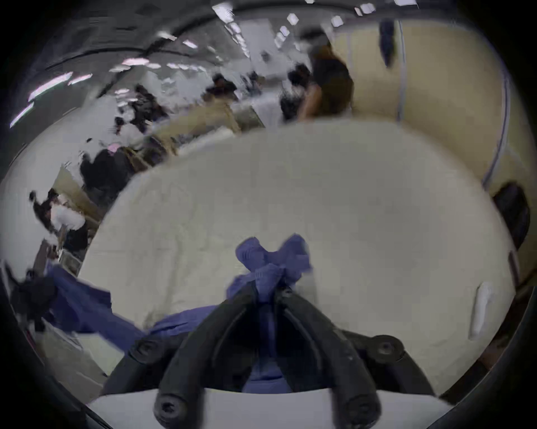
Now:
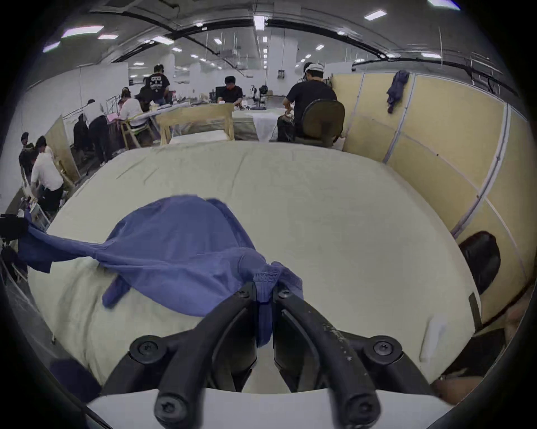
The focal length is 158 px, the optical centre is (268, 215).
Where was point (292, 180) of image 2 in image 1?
[312, 161]
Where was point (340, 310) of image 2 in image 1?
[388, 290]
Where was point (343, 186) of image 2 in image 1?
[365, 156]
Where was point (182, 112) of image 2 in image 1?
[180, 121]
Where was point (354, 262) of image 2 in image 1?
[394, 237]
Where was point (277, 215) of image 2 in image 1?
[307, 202]
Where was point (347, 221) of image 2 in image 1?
[378, 193]
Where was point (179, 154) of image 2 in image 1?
[190, 163]
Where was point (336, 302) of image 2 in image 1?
[384, 283]
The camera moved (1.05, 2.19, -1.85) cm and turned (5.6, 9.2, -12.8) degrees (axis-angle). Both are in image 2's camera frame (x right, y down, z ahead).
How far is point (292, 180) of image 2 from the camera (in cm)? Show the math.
Match in image 1: (312, 161)
Lens distortion: small
With the camera's turn undone = (312, 161) rotated by (-5.6, -9.2, 12.8) degrees = (294, 187)
Disparity in y = 187 − 180 = 7 px, too small to triangulate
Depth ≈ 55.9 cm
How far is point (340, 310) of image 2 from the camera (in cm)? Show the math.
Match in image 1: (388, 290)
Lens distortion: too large to triangulate
Depth ≈ 24.2 cm
